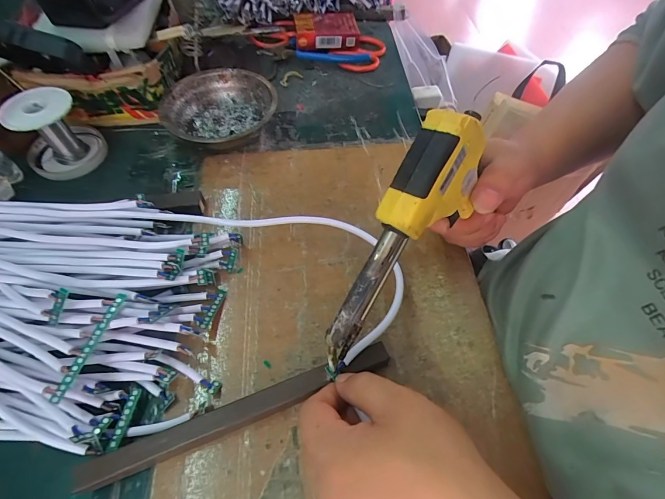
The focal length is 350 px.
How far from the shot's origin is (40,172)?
1.252ft

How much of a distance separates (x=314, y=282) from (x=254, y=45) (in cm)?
39.3

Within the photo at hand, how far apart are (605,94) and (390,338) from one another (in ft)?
0.979

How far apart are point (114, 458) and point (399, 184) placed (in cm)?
25.2

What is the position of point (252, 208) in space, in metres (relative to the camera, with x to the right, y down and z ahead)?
(-0.081, -0.041, 0.361)

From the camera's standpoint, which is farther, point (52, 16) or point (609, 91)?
point (52, 16)

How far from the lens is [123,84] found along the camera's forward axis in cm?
39.0

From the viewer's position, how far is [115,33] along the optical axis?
1.265 ft

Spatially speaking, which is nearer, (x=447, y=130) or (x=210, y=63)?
(x=447, y=130)

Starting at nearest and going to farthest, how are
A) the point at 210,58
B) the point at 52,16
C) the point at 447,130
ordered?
the point at 447,130, the point at 52,16, the point at 210,58

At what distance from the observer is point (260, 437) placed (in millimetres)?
252

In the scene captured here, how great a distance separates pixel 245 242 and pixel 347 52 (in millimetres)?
329

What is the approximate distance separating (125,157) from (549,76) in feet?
3.115

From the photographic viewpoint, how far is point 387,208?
0.737 ft

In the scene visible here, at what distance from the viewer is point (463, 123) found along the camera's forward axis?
0.703ft

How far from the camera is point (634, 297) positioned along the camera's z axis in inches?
8.62

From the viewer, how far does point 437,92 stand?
561 millimetres

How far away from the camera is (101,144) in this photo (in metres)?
0.409

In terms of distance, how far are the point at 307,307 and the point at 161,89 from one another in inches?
12.14

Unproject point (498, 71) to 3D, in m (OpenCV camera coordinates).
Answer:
(0.402, -0.431, 0.858)

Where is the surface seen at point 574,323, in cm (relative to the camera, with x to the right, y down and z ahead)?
(16.3, 5.0, 23.8)

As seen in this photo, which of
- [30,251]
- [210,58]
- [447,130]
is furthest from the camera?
[210,58]
